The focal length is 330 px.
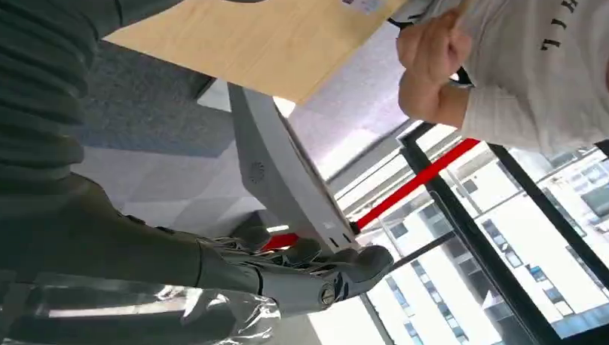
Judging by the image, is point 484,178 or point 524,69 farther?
point 484,178

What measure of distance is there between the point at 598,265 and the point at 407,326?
1.845m

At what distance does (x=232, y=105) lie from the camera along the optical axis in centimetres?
145.1

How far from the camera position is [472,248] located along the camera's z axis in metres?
2.947

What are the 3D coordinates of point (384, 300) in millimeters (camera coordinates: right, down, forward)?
(916, 1463, 3704)

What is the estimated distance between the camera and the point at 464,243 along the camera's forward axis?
9.851 ft

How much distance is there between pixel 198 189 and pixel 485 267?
8.276 ft

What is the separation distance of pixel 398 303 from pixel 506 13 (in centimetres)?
351.3

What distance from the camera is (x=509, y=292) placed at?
2.739 metres

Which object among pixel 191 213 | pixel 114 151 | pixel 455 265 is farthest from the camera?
pixel 455 265

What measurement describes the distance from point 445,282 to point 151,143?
3.147 m

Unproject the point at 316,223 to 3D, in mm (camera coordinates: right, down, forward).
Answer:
(47, 194, 1232)

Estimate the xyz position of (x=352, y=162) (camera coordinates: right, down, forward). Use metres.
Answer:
(0.501, -0.102, 3.415)

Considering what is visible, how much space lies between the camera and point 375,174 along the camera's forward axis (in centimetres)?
369.9

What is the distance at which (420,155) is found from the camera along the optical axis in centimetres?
332.1

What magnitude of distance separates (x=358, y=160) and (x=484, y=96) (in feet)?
9.057

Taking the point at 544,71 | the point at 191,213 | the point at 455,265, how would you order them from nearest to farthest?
1. the point at 544,71
2. the point at 191,213
3. the point at 455,265

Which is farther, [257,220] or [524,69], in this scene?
[257,220]

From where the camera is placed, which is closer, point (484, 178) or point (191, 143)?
point (191, 143)

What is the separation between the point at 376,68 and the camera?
83.35 inches

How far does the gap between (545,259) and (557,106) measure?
2889 mm

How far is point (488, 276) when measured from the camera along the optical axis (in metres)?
2.873

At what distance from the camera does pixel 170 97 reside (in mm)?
1476
